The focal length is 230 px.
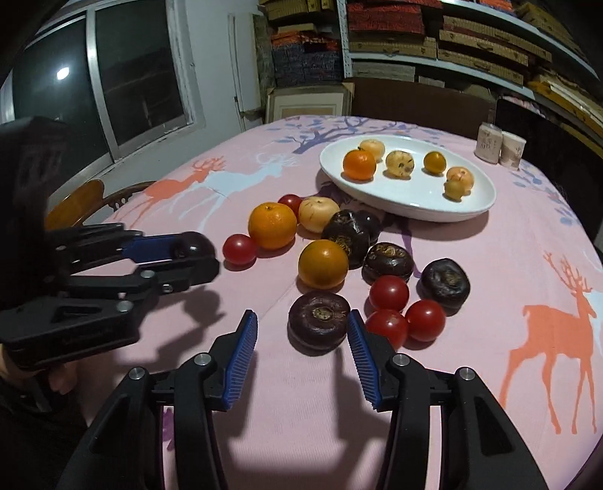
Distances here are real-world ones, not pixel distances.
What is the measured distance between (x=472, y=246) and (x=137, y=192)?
966 millimetres

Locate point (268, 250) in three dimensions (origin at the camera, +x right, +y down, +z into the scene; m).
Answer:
(-0.032, -0.007, 0.217)

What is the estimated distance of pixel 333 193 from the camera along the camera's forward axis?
292 mm

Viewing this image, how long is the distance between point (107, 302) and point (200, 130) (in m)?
1.525

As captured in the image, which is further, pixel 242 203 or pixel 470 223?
pixel 242 203

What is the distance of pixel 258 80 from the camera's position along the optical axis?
1.342 meters

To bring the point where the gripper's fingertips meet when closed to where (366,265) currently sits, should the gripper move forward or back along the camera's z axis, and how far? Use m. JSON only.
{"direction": "forward", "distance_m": 0.054}

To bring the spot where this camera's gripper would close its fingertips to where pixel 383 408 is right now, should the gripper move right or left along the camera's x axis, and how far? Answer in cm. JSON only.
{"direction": "right", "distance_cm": 2.6}

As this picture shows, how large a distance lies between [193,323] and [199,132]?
1467 millimetres

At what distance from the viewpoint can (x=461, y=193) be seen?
24.2 cm

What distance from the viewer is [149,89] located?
941mm

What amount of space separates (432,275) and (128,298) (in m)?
0.196

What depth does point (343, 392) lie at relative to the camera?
0.125 meters

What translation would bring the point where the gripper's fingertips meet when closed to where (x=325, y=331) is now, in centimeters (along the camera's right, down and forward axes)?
(1.2, 0.8, 0.5)

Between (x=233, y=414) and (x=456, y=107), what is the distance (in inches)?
59.40

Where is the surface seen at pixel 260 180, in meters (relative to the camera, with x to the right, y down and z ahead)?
(-0.065, -0.117, 0.338)

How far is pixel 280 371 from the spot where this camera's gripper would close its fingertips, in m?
0.042

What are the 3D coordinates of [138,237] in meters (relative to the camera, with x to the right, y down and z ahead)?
(-0.115, -0.014, 0.132)

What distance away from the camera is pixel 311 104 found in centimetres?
129.6

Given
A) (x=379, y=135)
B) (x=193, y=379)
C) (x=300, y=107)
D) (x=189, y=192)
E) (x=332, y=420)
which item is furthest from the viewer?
(x=300, y=107)

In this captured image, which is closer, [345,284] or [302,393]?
[302,393]

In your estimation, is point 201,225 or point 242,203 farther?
point 242,203

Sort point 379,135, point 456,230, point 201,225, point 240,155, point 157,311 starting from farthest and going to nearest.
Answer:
point 240,155
point 379,135
point 201,225
point 456,230
point 157,311

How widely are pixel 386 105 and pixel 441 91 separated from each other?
0.363 meters

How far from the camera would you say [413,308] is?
13.8 centimetres

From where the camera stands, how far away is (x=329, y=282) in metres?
0.169

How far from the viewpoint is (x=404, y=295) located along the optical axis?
14.8 cm
